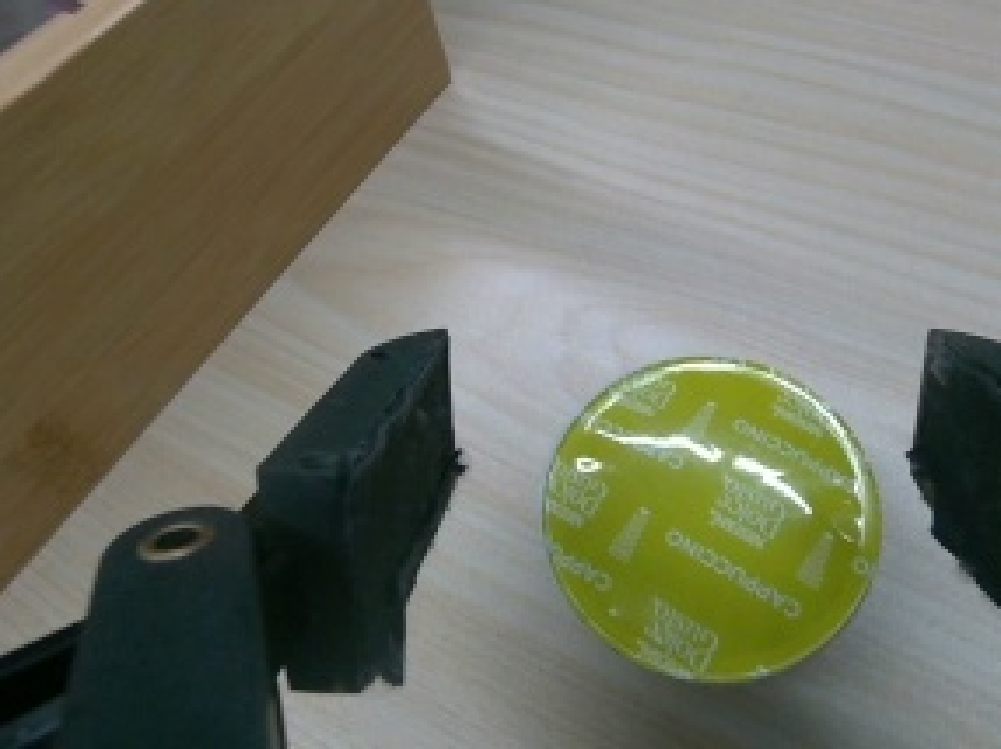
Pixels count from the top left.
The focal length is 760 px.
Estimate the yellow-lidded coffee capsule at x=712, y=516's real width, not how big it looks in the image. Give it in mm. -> 51
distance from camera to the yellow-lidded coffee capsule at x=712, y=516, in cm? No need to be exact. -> 12
